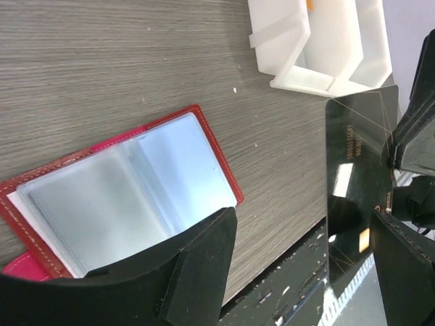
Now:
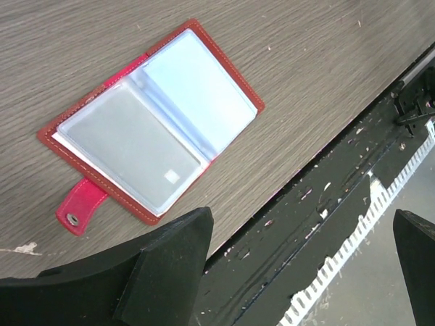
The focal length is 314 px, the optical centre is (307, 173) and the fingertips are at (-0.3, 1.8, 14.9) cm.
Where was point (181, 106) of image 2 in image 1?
[166, 185]
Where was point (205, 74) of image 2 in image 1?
[197, 157]
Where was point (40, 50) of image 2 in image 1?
[32, 99]
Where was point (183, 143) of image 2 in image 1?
[159, 225]
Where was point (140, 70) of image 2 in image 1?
[134, 141]
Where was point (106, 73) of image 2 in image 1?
[96, 137]
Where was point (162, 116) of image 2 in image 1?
[144, 193]
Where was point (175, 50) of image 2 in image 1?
[174, 129]
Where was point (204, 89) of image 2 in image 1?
[192, 172]
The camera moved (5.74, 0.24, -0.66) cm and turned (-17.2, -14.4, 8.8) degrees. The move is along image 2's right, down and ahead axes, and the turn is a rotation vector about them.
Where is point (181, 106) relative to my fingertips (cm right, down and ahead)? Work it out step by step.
Same point in image 1: (166, 185)
Lens distortion: small
With the camera's turn undone = (166, 185) rotated by (17.2, 14.4, -8.8) degrees = (247, 106)
Disparity in x = 247 − 181 = 66 px
Pixels from centre = 247 − 307 = -60 px
Depth = (focal length × move right − pixels from centre × move ahead) ÷ disparity = (314 × 5.74 − (-60) × (-0.66)) ÷ 66 = (1802.36 − 39.6) ÷ 66 = 1762.76 ÷ 66 = 26.7 cm
Right of the camera = (x − centre x) × depth ÷ focal length = (181 − 307) × 26.7 ÷ 314 = -10.7 cm
Down from the camera = (y − centre y) × depth ÷ focal length = (106 − 173) × 26.7 ÷ 314 = -5.7 cm
From the fingertips = (right, down, depth) − fingertips = (-10.7, -5.7, 26.7) − (-0.3, 1.8, 14.9) = (-10.4, -7.5, 11.8) cm
Between the fingers? no
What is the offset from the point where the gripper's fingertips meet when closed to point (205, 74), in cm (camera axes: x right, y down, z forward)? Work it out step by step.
Same point in image 1: (197, 157)
Lens distortion: small
With the camera's turn undone = (197, 157) rotated by (17.2, 14.4, -8.8) degrees = (268, 73)
Disparity in x = 268 − 205 = 63 px
Pixels from centre = 268 − 307 = -39 px
Depth = (focal length × move right − pixels from centre × move ahead) ÷ disparity = (314 × 5.74 − (-39) × (-0.66)) ÷ 63 = (1802.36 − 25.74) ÷ 63 = 1776.62 ÷ 63 = 28.2 cm
Right of the camera ≈ -9.2 cm
Down from the camera ≈ -9.0 cm
From the fingertips = (right, down, depth) − fingertips = (-9.2, -9.0, 28.2) − (-0.3, 1.8, 14.9) = (-8.9, -10.8, 13.3) cm
Between the fingers? no
